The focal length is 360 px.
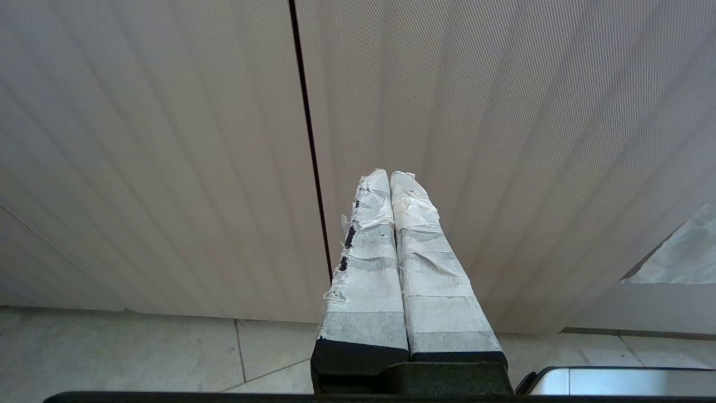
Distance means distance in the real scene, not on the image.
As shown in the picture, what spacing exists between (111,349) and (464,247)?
718mm

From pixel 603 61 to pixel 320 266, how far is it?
0.401 metres

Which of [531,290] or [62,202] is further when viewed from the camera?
[531,290]

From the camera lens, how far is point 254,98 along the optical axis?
12.00 inches

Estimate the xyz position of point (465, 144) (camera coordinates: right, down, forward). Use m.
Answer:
(0.096, -0.057, 0.331)

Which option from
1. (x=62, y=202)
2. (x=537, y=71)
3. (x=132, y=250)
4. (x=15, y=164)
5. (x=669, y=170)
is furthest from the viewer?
(x=132, y=250)

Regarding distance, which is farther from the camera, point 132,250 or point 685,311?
point 685,311

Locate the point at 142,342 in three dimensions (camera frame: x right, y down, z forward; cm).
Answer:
(-44.0, 27.5, 72.2)

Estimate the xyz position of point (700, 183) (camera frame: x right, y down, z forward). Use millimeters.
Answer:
(336, -22, 354)

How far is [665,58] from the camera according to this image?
0.850 feet

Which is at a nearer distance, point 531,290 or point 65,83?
point 65,83

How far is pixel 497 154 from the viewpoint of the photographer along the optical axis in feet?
1.111

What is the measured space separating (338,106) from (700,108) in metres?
0.293

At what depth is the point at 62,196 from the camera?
0.432 m

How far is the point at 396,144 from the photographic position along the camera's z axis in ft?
1.101

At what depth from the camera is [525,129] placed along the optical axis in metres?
0.314

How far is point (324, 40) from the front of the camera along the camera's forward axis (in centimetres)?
26.2

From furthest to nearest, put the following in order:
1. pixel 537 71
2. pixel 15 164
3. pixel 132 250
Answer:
pixel 132 250 > pixel 15 164 > pixel 537 71

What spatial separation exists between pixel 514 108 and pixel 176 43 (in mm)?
272

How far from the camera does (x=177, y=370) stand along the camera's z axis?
2.255 feet

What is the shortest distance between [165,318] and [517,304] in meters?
0.691

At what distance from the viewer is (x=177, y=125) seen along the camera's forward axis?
1.093ft

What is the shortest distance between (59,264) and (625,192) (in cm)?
79.9
